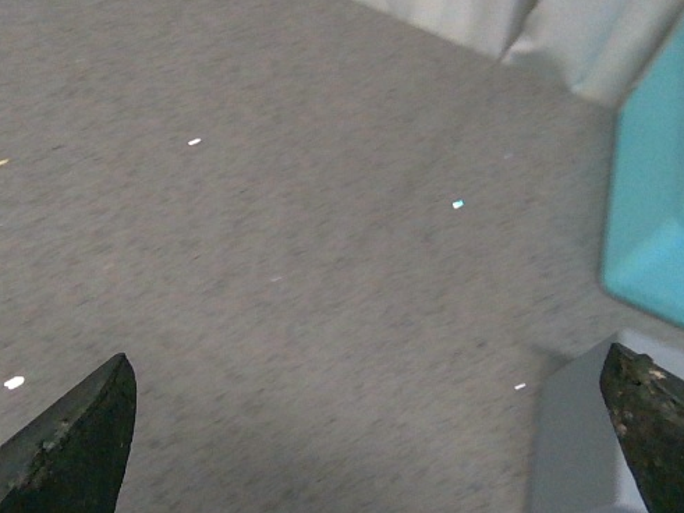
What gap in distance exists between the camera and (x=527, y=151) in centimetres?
47.7

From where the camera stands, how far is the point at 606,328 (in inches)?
15.21

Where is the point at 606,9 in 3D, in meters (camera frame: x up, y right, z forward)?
(0.204, 0.218, 0.474)

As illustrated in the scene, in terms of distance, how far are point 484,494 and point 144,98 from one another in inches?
14.04

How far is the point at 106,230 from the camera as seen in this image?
34.4 centimetres

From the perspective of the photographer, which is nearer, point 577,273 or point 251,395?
point 251,395

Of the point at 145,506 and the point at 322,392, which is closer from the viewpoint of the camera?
the point at 145,506

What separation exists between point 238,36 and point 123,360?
445 millimetres

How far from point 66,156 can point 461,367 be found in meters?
0.30

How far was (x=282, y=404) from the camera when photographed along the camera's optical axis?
306 mm

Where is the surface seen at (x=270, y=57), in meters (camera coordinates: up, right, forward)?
(0.170, -0.061, 0.476)

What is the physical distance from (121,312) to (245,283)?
76 millimetres

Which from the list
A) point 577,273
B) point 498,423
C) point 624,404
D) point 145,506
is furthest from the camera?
point 577,273

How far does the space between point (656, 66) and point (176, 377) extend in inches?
17.81

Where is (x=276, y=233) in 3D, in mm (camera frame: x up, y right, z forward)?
(15, -44, 371)

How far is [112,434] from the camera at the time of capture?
8.6cm

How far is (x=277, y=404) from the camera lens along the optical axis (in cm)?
30.6

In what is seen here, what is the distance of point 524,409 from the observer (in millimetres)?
338

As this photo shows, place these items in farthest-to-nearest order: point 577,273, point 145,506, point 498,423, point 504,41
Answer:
point 504,41
point 577,273
point 498,423
point 145,506

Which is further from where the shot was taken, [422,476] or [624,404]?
[422,476]

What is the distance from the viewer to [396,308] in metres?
0.36

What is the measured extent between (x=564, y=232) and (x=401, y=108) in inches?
6.51

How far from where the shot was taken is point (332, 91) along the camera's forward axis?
18.41 inches
